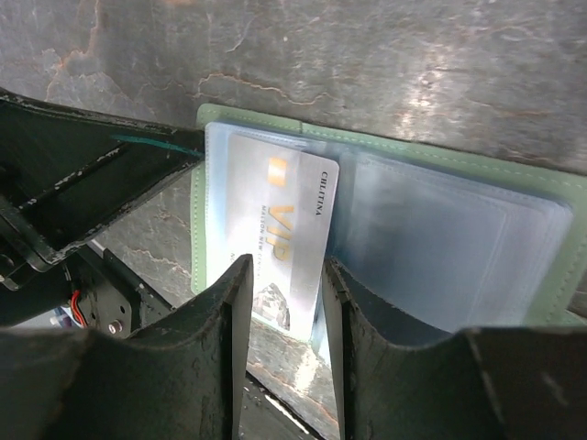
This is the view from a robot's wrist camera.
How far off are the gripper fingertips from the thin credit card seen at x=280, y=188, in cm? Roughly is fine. about 3 cm
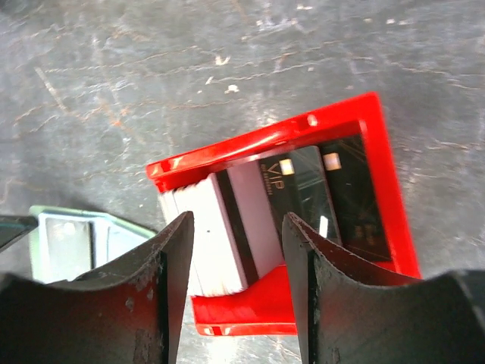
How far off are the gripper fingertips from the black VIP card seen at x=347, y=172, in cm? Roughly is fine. about 9 cm
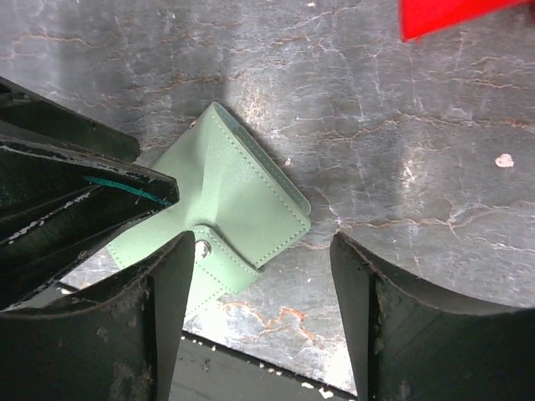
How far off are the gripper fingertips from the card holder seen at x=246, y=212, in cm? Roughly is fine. about 2 cm
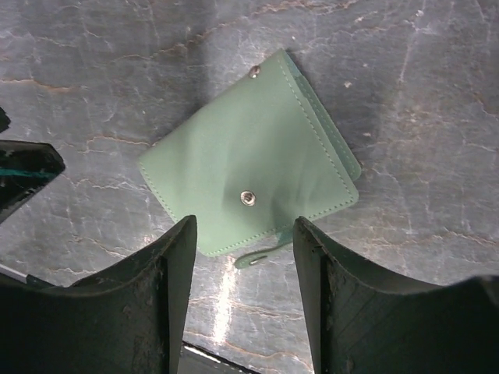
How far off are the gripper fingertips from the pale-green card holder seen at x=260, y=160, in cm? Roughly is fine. about 3 cm
